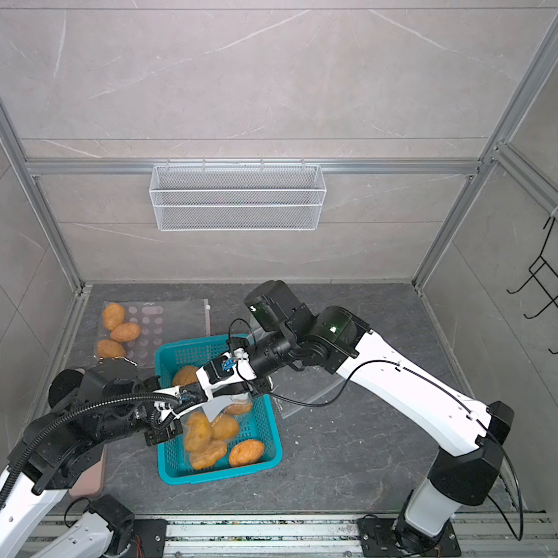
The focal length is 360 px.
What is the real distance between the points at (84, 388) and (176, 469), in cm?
45.2
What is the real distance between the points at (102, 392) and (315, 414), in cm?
63.9
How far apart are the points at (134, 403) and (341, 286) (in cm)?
90.2
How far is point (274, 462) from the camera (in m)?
0.760
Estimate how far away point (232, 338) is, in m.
0.580
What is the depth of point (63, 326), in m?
1.184
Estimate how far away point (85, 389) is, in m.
0.461
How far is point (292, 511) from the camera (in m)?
0.798
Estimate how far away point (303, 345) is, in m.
0.491
